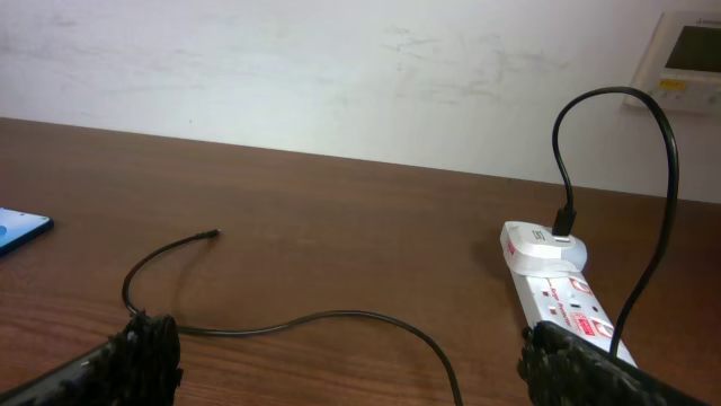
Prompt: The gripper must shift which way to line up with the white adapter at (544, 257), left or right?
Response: The answer is right.

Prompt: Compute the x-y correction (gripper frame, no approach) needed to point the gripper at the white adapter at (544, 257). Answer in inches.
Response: It's 6.8 inches to the right and 4.6 inches down.

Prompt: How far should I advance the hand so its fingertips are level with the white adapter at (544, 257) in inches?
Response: Approximately 8.5 inches.

